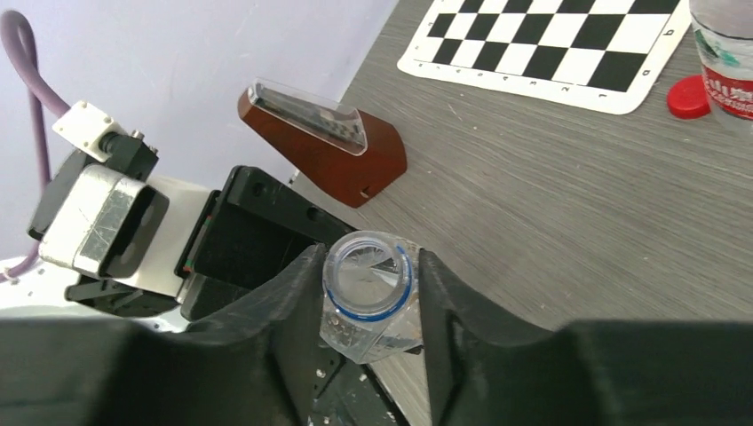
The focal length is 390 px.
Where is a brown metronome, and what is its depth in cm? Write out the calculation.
Position in the image: (341, 145)
Edge pixels: (270, 81), (387, 184)
Apparent size = sqrt((387 - 270)**2 + (184 - 81)**2) = 156 px
Actual size ~ 18.6 cm
Distance = focal length * actual size / apparent size = 390 * 18.6 / 156 = 46.5 cm
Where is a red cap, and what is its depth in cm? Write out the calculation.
Position in the image: (685, 97)
Edge pixels: (682, 80), (692, 118)
Apparent size = sqrt((692 - 682)**2 + (118 - 80)**2) = 39 px
Actual size ~ 3.1 cm
Distance = focal length * actual size / apparent size = 390 * 3.1 / 39 = 31.0 cm
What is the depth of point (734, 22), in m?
0.176
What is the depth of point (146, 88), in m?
0.558
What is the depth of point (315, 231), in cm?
20.8
